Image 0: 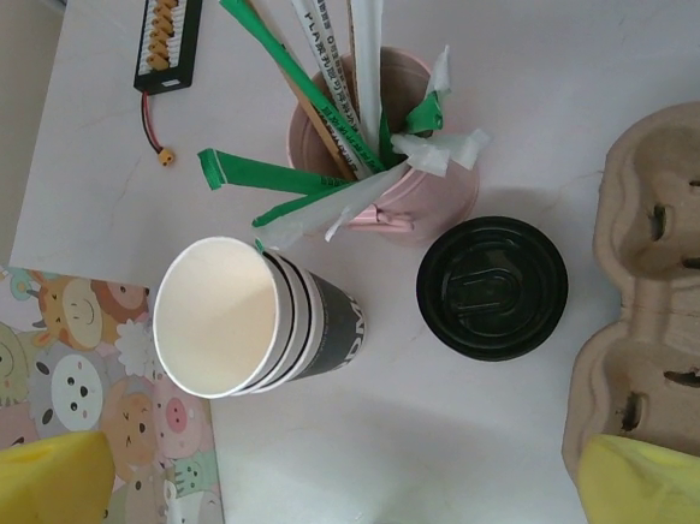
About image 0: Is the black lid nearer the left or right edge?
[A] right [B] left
A
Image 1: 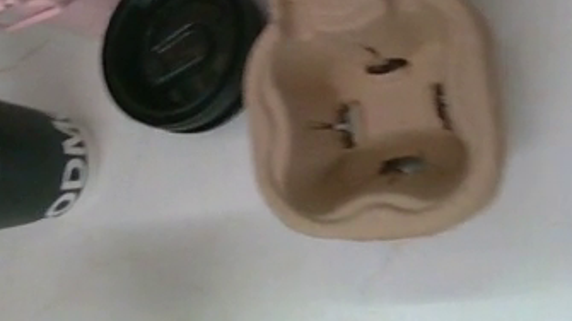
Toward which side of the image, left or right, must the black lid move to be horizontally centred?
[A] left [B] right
B
